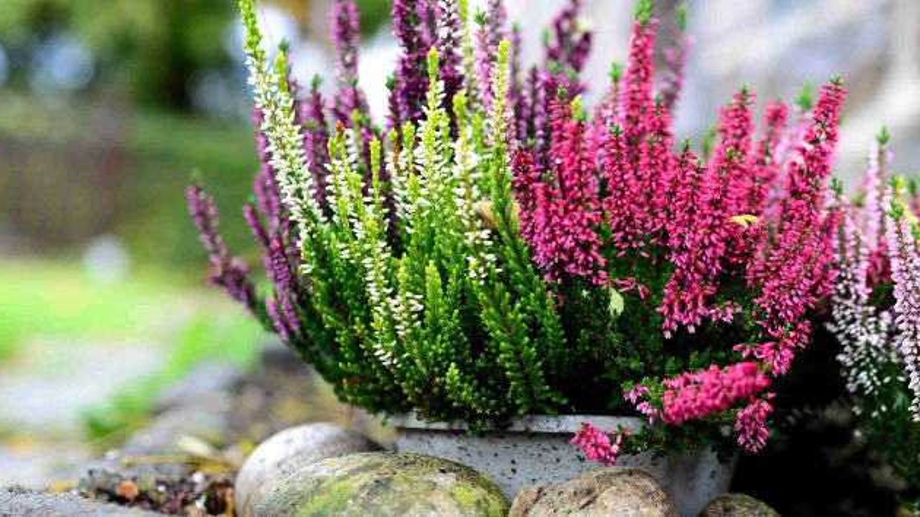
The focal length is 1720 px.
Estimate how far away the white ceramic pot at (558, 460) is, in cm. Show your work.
Edges: (393, 440), (732, 475)
Physical span ≈ 16.0 cm
Apparent span = √((732 − 393)² + (475 − 440)²) = 341 px
Depth = focal length × physical span ÷ apparent span = 1720 × 16.0 ÷ 341 = 80.7 cm
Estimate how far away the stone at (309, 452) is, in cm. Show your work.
Edges: (235, 516), (375, 442)
Physical span ≈ 8.1 cm
Apparent span = √((375 − 235)² + (516 − 442)²) = 158 px
Depth = focal length × physical span ÷ apparent span = 1720 × 8.1 ÷ 158 = 88.2 cm
